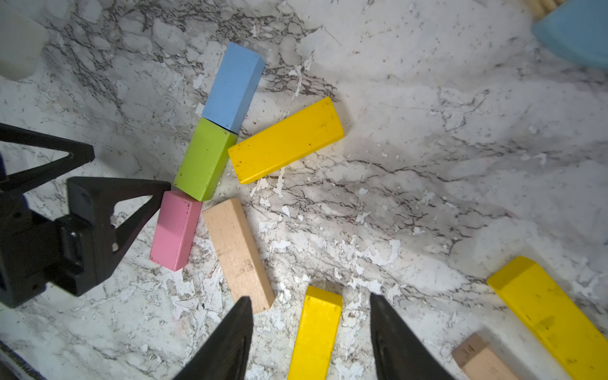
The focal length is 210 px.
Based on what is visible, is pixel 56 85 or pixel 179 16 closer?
pixel 179 16

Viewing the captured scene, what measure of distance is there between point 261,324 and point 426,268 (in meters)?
0.147

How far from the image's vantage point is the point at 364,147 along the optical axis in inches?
6.73

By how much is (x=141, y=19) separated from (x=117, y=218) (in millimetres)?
178

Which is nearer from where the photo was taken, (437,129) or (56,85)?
(437,129)

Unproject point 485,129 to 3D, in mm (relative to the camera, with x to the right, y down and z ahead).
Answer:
(132, -40, 156)

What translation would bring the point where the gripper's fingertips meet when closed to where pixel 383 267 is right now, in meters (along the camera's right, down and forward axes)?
(0.062, 0.008, 0.076)

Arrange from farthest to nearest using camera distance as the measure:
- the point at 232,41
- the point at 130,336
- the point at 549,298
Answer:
the point at 130,336
the point at 232,41
the point at 549,298

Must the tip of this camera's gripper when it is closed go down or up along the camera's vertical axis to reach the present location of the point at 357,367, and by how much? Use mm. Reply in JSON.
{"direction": "down", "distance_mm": 89}

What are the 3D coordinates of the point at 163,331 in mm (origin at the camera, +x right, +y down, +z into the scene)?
(-139, 130, 207)

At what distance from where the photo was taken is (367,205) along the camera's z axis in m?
0.172

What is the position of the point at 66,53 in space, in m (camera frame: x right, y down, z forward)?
(-0.240, -0.126, 0.213)

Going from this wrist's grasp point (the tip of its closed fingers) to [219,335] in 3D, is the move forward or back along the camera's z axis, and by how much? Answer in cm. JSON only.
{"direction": "back", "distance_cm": 2.3}

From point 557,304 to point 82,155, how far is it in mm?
371

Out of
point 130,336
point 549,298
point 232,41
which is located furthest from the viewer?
point 130,336

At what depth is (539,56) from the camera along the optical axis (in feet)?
0.490

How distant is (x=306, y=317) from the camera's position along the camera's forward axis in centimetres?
16.8

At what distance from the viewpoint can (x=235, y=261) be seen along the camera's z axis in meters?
0.177

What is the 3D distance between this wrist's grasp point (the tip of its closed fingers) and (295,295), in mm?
97

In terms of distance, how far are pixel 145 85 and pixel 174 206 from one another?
4.44 inches

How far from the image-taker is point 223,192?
0.632 ft

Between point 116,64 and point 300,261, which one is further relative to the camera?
point 116,64

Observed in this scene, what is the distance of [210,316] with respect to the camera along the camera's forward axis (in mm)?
199

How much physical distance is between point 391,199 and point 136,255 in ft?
0.802

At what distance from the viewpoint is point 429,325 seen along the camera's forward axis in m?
0.167

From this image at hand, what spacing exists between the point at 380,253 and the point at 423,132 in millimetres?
94

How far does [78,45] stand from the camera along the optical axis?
21.0 centimetres
